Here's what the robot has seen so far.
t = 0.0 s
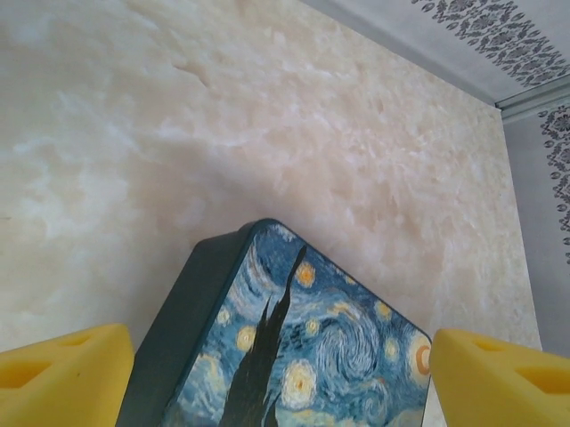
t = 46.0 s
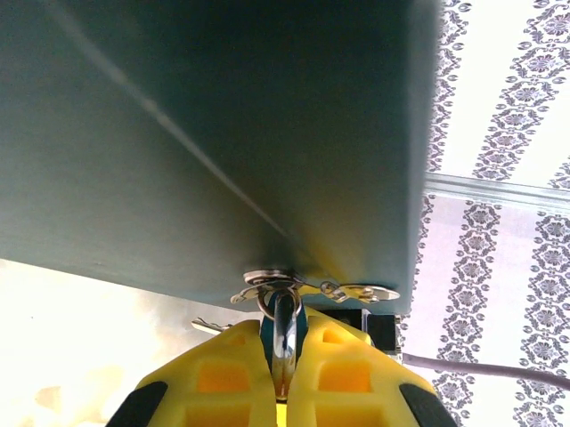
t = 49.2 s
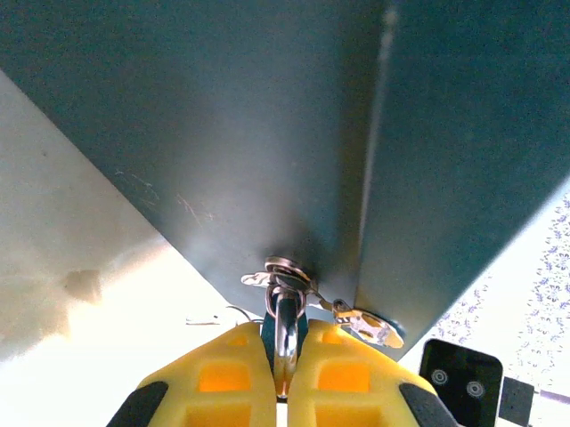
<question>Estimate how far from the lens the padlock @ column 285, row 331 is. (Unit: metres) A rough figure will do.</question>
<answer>0.07</answer>
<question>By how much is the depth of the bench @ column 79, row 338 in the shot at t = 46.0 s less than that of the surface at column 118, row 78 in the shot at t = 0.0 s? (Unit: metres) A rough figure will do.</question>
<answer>0.09</answer>
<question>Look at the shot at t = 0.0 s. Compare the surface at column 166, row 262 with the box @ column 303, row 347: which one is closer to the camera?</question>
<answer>box @ column 303, row 347</answer>
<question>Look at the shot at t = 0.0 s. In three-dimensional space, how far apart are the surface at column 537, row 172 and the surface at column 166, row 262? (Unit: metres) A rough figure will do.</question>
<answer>0.71</answer>
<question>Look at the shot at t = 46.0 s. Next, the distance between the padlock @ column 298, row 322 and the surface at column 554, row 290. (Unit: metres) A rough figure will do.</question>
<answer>0.78</answer>
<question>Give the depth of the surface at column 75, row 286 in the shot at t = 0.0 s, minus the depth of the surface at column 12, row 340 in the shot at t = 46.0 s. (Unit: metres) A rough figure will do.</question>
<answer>0.08</answer>
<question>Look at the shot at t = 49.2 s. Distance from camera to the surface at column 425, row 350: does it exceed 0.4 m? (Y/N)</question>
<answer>N</answer>
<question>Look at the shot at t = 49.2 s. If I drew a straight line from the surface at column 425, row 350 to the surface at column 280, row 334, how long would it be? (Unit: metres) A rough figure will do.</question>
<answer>0.17</answer>
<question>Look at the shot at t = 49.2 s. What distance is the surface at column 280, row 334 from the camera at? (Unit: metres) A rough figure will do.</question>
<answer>0.07</answer>
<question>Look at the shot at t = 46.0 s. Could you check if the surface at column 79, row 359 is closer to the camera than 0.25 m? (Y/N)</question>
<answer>Y</answer>
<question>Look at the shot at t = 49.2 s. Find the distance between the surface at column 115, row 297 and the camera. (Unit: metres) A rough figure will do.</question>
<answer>0.09</answer>
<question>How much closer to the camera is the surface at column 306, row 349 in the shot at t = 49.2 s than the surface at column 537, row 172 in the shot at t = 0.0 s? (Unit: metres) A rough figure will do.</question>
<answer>0.57</answer>
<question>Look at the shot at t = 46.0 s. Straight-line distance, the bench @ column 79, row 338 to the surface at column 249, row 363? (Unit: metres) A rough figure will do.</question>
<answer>0.09</answer>
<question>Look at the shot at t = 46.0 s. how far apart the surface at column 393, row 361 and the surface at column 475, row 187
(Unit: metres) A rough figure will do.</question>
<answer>0.80</answer>
